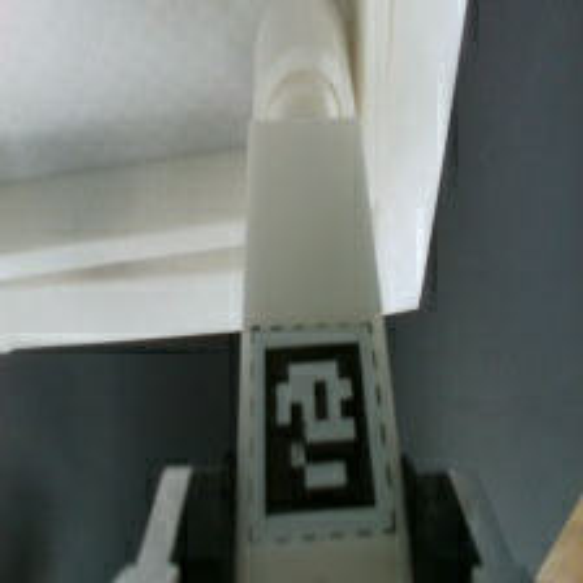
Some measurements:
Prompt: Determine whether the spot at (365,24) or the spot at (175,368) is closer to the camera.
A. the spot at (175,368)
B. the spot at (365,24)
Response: B

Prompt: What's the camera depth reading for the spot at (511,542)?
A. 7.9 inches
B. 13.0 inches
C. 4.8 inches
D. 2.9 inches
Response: B

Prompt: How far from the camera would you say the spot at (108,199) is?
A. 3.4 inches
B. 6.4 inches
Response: B

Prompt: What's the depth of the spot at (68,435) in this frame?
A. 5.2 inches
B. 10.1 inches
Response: B

